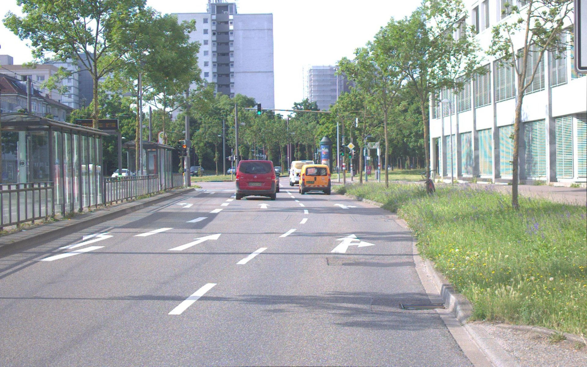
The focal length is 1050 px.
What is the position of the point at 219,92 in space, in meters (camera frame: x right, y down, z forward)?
(-4.31, -5.16, 62.36)

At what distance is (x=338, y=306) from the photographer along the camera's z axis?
11767 millimetres

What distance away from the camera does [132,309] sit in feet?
36.8

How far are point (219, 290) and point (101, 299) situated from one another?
1.67 metres

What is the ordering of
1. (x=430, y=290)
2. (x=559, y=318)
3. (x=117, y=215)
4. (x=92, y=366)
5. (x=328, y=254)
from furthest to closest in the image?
(x=117, y=215), (x=328, y=254), (x=430, y=290), (x=559, y=318), (x=92, y=366)

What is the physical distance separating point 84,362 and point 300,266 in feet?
27.0

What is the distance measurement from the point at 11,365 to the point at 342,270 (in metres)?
8.27

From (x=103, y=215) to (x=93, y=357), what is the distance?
2012 cm

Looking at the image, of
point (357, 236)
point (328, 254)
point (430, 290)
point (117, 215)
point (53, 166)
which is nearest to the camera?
point (430, 290)

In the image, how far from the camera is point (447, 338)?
32.1 feet

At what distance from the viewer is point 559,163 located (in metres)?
45.3

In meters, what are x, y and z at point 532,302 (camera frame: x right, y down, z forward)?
(2.47, 1.25, 10.74)

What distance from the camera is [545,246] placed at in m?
15.1

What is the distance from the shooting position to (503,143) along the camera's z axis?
184 feet

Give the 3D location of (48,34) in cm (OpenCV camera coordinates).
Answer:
(-858, -508, 3692)

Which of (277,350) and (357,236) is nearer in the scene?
(277,350)

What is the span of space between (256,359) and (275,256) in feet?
30.7

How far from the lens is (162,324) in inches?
402

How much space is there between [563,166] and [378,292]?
3383cm

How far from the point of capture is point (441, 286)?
13842 millimetres

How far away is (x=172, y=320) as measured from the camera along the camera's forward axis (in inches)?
420

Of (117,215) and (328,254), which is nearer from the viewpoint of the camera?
(328,254)

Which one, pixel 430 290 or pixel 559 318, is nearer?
pixel 559 318
